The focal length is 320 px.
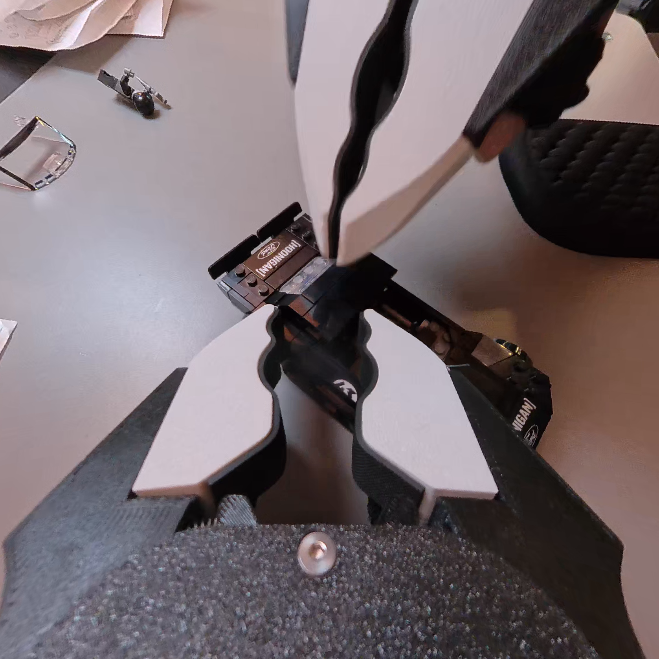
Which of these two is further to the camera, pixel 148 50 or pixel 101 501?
pixel 148 50

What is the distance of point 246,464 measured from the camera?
65 millimetres

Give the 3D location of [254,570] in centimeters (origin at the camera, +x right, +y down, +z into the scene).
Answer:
(-1.1, 3.6, 4.6)

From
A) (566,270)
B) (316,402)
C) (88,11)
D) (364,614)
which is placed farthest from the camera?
(88,11)

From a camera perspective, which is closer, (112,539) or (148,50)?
(112,539)

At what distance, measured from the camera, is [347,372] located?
0.445 ft

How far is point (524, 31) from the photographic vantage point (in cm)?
7.3

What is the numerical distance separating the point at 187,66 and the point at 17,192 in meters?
0.179

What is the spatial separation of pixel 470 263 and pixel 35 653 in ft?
0.746

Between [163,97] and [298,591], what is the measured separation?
0.332 m

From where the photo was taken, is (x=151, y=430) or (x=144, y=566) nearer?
(x=144, y=566)

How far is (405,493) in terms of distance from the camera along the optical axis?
6.4 centimetres

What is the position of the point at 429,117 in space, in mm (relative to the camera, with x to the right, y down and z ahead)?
(27, -57, 87)

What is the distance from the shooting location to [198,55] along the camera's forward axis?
287mm

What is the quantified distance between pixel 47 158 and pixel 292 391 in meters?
0.230

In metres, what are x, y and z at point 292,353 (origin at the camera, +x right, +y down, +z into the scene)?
(-0.017, 0.012, 0.142)

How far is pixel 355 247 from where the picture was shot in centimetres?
11.5

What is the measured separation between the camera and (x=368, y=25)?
3.47 inches

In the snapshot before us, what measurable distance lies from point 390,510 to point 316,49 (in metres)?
0.125

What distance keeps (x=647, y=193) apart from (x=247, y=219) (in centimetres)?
27.1

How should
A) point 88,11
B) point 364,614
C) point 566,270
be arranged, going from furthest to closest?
point 88,11 > point 566,270 > point 364,614

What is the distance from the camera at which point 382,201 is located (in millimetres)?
99

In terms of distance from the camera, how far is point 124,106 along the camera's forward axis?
24.5 cm
